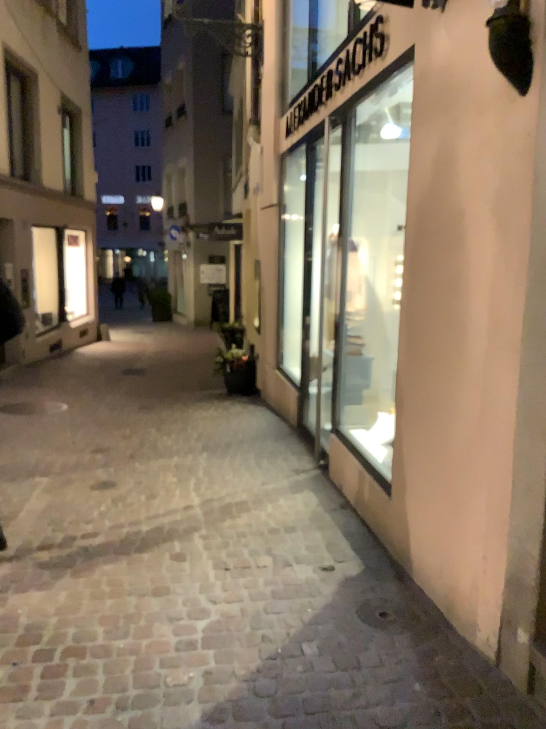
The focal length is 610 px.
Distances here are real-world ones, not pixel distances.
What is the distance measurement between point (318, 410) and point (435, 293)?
6.44 ft

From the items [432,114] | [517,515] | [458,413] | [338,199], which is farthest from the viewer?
[338,199]

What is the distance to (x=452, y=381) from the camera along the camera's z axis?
8.06 feet

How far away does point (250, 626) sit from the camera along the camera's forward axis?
2.43 meters

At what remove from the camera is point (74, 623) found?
8.02 ft

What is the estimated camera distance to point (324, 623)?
2455mm

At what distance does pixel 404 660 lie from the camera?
2.20m

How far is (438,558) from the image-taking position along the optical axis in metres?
2.58

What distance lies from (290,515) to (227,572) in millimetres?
761

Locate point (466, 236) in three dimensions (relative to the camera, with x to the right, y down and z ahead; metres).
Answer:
(0.73, -0.45, 2.30)

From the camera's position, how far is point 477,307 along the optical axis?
223 centimetres

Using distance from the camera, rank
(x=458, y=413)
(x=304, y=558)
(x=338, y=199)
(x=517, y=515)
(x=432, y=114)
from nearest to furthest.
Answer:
(x=517, y=515), (x=458, y=413), (x=432, y=114), (x=304, y=558), (x=338, y=199)

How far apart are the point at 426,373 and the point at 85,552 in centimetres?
191

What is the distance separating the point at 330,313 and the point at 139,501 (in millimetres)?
1769

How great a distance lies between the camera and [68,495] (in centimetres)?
391

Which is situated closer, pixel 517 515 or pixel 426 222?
pixel 517 515

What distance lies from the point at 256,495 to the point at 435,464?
154cm

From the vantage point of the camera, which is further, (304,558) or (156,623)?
(304,558)

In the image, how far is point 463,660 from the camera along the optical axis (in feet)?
7.19

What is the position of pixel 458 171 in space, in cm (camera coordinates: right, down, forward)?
(72, -72, 236)

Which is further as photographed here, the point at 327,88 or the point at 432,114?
the point at 327,88

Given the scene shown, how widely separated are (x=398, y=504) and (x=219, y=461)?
73.2 inches

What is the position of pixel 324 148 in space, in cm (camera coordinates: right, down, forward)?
(35, -140, 412)
